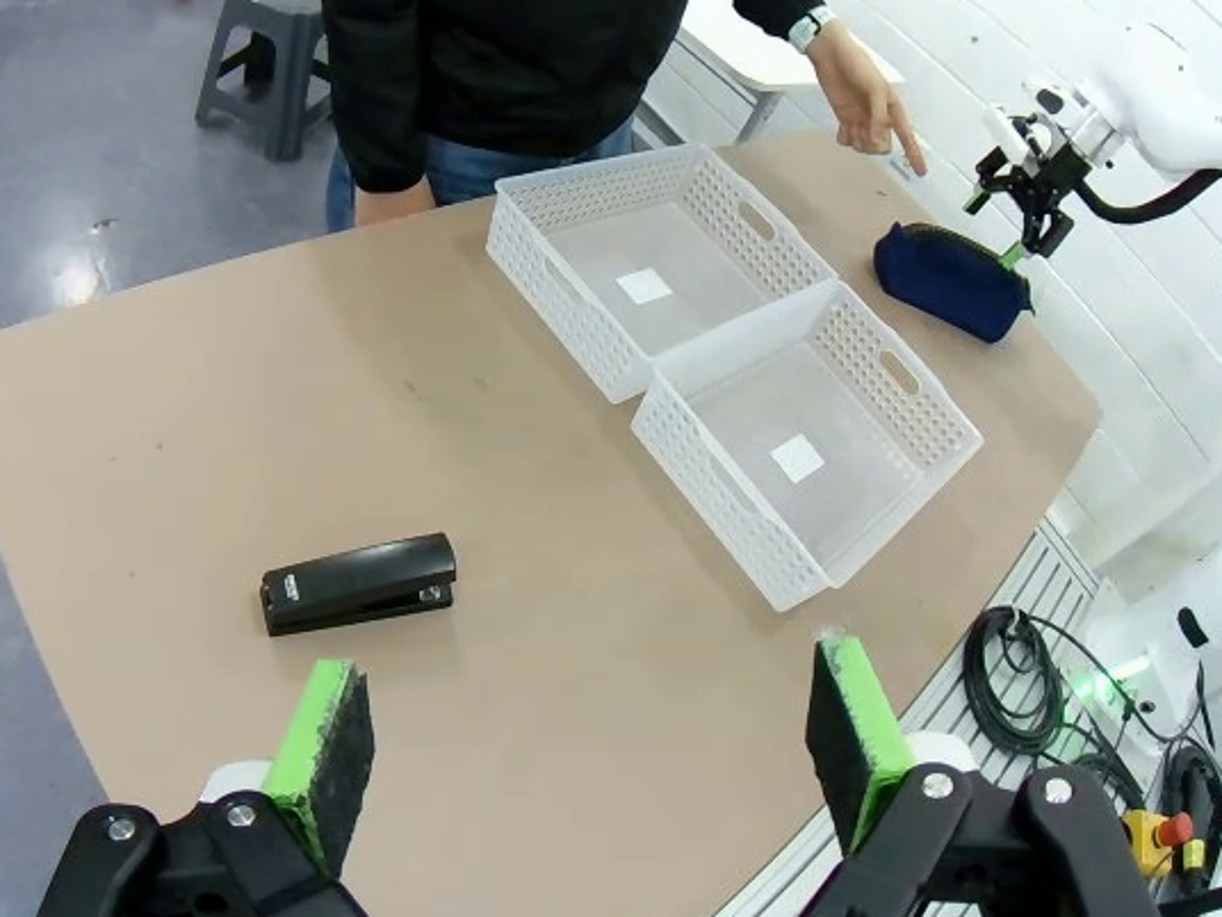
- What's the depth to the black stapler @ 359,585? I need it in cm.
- around 46.4 cm
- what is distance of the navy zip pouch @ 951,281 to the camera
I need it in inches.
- around 35.0 in
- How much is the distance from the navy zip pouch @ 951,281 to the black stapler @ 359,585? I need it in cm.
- around 77.2 cm
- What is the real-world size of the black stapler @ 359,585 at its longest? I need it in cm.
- around 11.6 cm
